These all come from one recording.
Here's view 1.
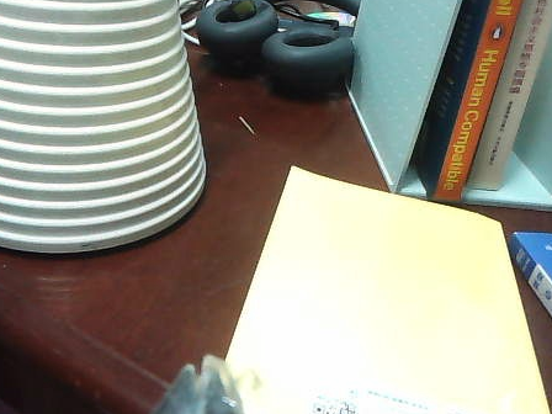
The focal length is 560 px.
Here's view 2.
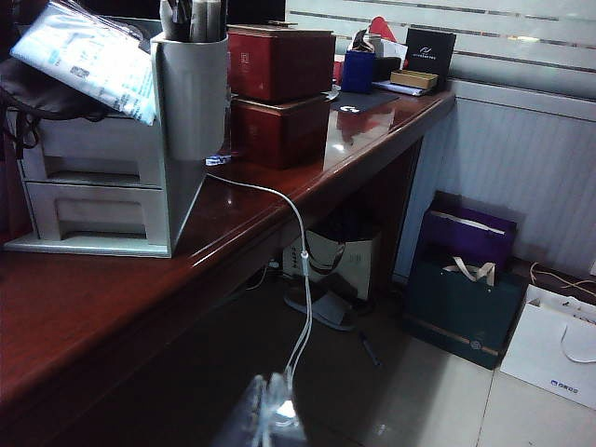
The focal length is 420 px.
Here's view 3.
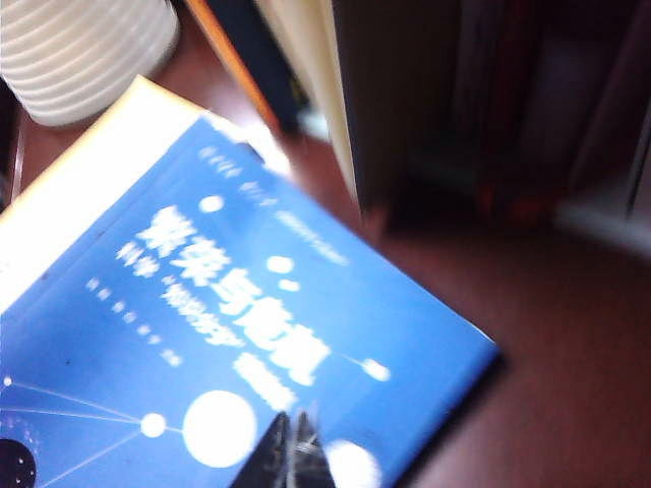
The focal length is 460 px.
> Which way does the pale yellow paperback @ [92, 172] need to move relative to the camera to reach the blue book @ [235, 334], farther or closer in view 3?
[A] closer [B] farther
A
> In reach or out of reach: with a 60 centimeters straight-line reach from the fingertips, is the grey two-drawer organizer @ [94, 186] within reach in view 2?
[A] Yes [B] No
A
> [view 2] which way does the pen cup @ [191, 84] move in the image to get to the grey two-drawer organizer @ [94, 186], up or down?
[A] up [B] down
B
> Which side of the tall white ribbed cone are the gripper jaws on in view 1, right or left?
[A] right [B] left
A
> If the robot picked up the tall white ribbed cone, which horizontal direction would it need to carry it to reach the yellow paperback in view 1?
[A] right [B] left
A
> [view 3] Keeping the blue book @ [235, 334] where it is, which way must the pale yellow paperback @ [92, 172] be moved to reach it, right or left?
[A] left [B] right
B
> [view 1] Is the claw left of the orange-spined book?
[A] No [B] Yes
B
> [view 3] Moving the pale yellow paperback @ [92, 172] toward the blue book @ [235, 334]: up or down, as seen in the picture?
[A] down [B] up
A
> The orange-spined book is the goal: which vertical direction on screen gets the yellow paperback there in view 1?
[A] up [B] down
A
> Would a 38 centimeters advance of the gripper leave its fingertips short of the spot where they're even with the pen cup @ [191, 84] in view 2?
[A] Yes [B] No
B
